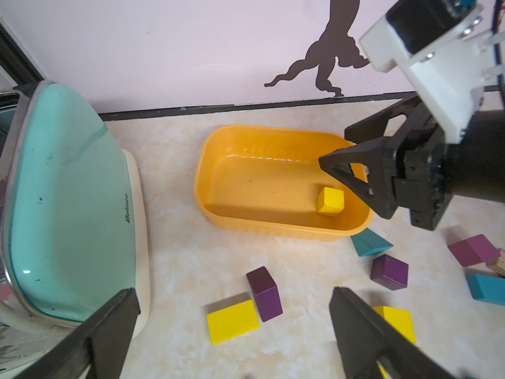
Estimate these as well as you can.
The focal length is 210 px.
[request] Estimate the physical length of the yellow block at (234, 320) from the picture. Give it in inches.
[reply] 2 in end to end.
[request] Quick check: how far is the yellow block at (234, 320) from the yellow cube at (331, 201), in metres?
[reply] About 0.20 m, straight-line.
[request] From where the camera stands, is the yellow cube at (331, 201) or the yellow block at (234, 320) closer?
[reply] The yellow block sits closer.
